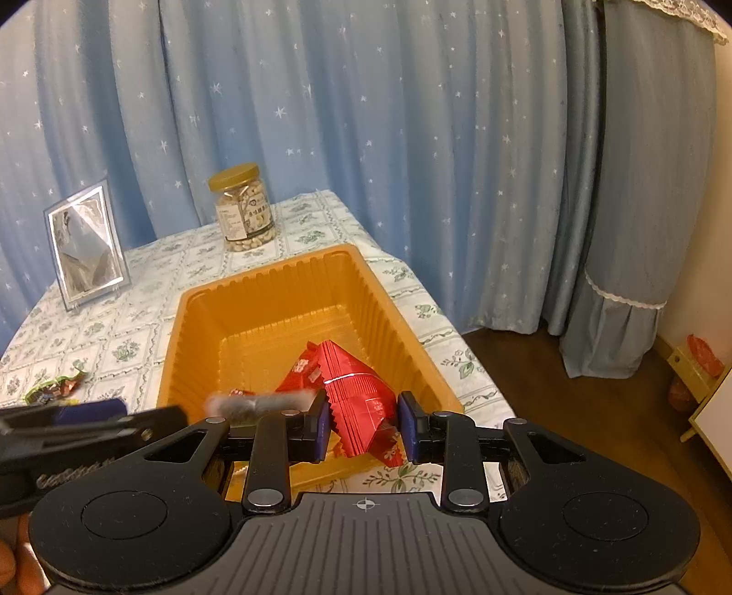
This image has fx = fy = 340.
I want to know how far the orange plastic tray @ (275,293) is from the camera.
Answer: 15.3 in.
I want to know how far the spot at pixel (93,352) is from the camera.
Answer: 15.7 in.
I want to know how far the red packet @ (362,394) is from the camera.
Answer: 4.9 in.
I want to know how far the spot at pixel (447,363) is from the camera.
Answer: 12.5 in.
